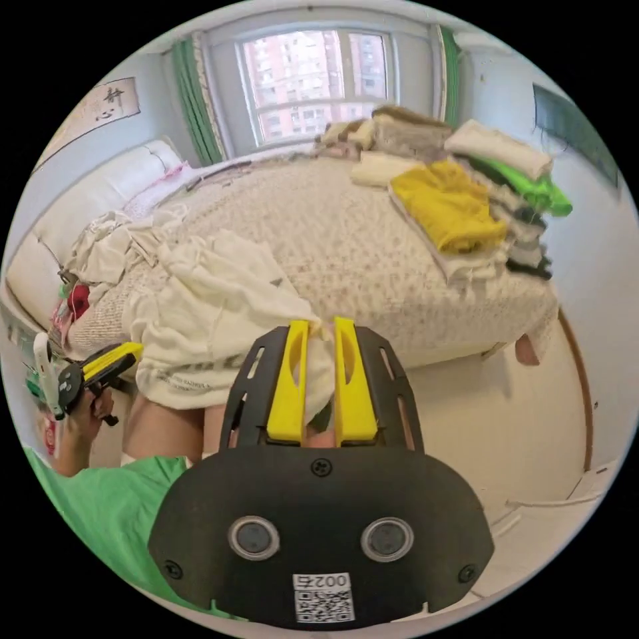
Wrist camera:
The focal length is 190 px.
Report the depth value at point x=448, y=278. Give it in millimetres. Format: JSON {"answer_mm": 307}
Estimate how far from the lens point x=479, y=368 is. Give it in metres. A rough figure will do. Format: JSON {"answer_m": 0.80}
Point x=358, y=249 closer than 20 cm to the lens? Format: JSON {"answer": false}
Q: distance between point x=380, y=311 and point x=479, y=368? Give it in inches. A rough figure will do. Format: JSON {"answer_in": 37}
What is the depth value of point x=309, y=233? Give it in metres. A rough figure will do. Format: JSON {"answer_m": 0.40}
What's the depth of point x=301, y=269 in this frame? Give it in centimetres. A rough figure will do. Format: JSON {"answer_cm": 34}
